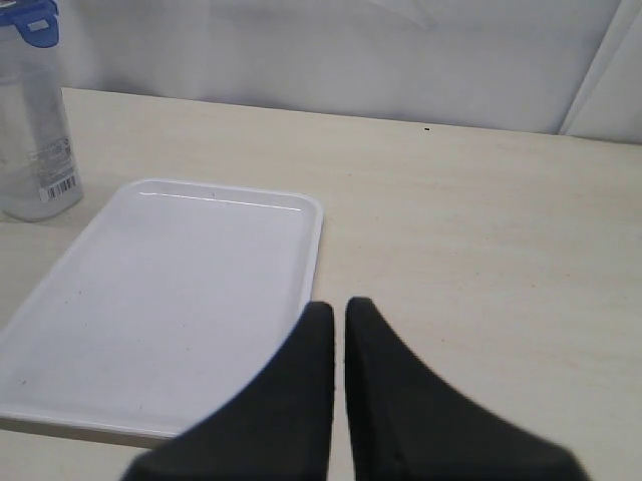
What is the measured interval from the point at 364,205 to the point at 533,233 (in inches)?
6.29

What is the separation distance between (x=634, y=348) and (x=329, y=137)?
0.383 metres

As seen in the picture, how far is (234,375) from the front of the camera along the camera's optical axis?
308 mm

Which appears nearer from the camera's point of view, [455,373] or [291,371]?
[291,371]

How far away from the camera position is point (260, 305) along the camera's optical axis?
0.362m

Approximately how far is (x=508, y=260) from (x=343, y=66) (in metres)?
0.340

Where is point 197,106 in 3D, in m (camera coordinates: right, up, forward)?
(-0.162, 0.151, 0.655)

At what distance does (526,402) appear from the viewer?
0.314 m

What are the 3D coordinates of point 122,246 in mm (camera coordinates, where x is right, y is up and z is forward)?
(-161, -21, 407)

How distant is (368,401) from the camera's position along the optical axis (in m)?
0.075

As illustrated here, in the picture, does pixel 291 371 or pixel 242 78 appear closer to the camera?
pixel 291 371

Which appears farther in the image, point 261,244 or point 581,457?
point 261,244

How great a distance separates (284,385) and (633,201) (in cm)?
56.9

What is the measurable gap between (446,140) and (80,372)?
1.593 ft

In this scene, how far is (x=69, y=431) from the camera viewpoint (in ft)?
0.888

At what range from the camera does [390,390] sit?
7.4cm

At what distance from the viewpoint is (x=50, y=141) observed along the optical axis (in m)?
0.408

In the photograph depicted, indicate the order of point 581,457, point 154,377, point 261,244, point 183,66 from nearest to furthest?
point 581,457 < point 154,377 < point 261,244 < point 183,66

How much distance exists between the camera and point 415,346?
0.310 m

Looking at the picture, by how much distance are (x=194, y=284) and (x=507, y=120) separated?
48.4 centimetres

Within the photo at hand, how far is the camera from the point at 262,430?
0.205 feet

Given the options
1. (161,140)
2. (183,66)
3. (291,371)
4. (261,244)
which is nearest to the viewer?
(291,371)

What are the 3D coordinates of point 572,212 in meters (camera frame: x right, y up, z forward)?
(0.255, 0.008, 0.504)
